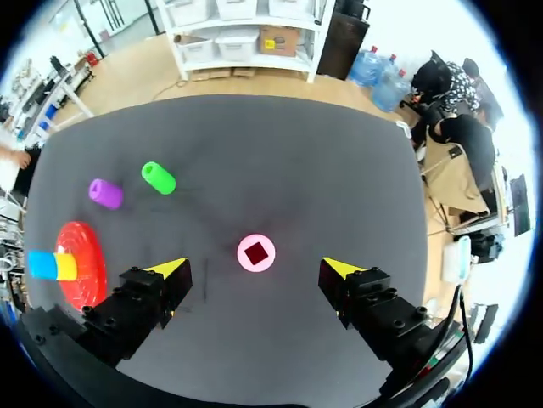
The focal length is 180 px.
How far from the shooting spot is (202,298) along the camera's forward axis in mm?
193

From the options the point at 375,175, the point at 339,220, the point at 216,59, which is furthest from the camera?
the point at 216,59

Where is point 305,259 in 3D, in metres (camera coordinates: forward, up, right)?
(0.211, -0.077, 0.056)

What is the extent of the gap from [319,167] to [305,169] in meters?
0.02

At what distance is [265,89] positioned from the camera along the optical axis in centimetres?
118.3

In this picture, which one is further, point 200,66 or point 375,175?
point 200,66

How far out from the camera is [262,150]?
25.1 cm

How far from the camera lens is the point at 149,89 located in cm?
123.9

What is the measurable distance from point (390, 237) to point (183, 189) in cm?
31.5

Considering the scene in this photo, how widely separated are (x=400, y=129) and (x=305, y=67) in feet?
3.94

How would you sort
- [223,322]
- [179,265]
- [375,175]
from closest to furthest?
[179,265]
[223,322]
[375,175]

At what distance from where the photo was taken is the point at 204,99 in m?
0.28

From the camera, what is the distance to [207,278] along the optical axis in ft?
0.66

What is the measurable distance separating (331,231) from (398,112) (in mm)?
1754

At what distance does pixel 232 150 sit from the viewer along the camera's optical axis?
0.25 m

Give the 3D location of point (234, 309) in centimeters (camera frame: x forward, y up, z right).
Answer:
(19.1, -13.8, -3.3)

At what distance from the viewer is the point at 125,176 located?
0.769 ft

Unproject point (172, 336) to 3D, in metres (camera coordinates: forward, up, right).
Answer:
(0.173, -0.193, -0.124)

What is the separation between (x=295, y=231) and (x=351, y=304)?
0.16 m

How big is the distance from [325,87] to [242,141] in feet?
4.55

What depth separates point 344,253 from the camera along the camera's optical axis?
0.21m

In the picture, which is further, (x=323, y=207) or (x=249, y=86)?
(x=249, y=86)

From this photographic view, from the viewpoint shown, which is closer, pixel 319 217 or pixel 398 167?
pixel 319 217
